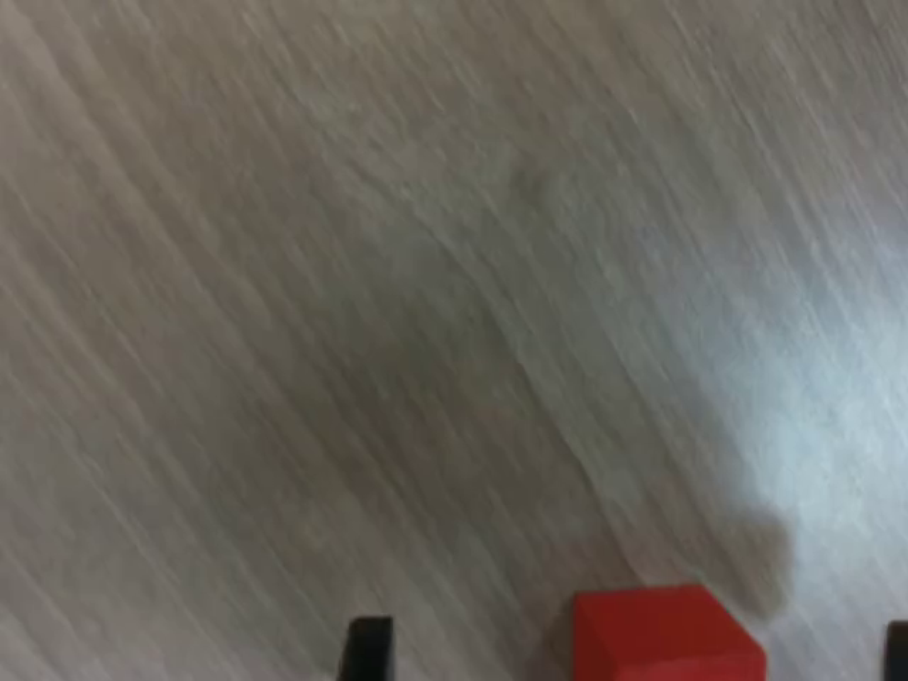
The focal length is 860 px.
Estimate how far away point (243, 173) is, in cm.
14.1
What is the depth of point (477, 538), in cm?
15.8
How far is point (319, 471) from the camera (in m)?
0.151
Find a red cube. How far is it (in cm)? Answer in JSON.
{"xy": [667, 632], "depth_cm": 14.7}
